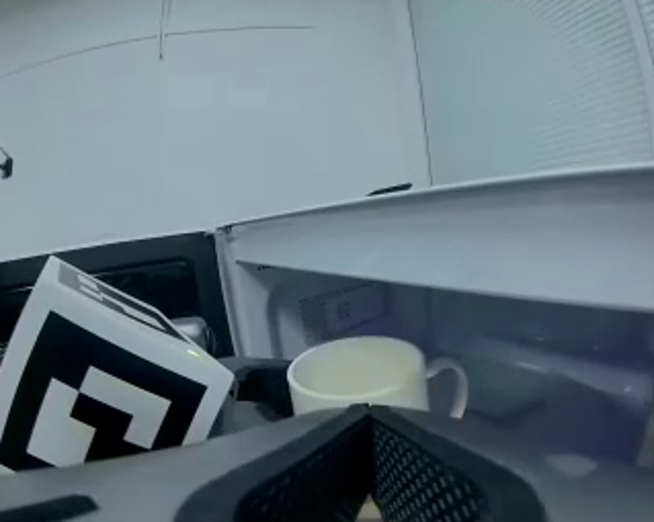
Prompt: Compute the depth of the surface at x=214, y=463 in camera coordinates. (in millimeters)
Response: 66 millimeters.

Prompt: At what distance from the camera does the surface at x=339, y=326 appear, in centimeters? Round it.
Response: 38 centimeters.

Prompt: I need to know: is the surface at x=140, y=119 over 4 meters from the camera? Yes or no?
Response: No.

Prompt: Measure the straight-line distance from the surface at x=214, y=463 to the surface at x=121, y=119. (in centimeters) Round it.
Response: 203 centimeters.

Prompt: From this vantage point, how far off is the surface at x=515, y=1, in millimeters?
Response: 768 millimeters.

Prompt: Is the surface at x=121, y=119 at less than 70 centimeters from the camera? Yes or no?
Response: No.

